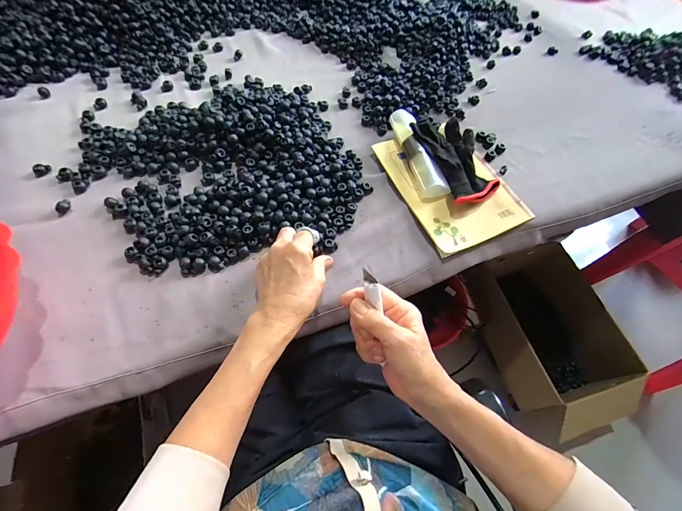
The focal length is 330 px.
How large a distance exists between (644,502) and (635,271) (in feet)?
2.664

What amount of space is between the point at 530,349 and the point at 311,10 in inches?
35.00

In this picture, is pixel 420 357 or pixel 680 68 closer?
pixel 420 357

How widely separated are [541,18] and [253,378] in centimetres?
99.2

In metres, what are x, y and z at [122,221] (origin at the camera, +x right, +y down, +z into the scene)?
(-0.277, -0.043, 0.416)

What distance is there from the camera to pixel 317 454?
12.68 inches

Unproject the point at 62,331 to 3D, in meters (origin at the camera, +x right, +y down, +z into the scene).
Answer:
(-0.295, 0.080, 0.347)

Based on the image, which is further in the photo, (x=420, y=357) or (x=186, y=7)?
(x=186, y=7)

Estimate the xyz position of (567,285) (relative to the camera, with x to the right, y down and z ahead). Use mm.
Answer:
(579, 77, 841)

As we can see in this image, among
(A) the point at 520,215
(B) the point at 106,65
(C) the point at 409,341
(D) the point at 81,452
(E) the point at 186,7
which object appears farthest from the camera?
(D) the point at 81,452

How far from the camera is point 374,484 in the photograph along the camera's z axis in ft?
0.876

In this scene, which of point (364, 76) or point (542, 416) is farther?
point (542, 416)

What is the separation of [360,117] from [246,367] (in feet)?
1.462

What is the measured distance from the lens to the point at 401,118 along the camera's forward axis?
497 mm

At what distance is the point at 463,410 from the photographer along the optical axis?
291 millimetres

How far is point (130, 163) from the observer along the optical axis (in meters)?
0.452

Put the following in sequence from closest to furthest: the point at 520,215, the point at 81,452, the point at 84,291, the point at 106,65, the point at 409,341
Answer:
1. the point at 409,341
2. the point at 84,291
3. the point at 520,215
4. the point at 106,65
5. the point at 81,452

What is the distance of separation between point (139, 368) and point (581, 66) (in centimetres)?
92.6

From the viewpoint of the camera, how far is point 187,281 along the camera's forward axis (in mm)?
381

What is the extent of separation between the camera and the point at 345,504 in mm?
257

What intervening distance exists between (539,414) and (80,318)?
86.4 cm

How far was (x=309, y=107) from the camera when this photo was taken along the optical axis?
551mm

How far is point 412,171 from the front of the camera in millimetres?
475
